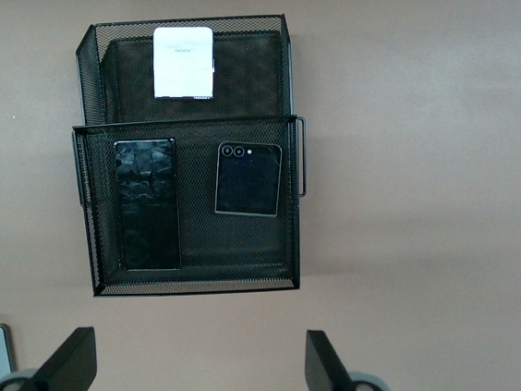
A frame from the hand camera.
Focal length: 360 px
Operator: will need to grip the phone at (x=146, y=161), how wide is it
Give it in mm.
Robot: ~70 millimetres
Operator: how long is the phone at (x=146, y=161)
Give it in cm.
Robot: ~15.7 centimetres
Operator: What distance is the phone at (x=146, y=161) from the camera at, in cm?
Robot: ~41.9 centimetres
